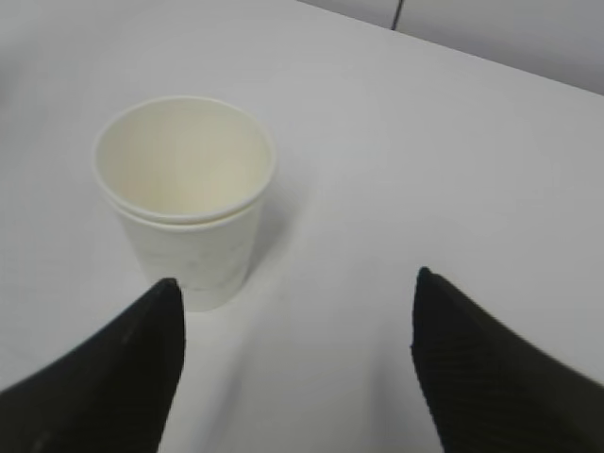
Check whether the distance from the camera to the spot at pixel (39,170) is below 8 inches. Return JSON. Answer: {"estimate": false}
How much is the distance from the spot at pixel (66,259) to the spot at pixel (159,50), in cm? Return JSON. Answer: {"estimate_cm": 21}
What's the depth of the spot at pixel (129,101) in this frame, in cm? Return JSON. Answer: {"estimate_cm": 34}
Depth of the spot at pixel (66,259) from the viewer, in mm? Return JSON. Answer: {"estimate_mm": 251}
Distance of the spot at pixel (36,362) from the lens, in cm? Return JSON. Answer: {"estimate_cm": 21}
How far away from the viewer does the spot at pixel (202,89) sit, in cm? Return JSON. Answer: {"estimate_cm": 37}
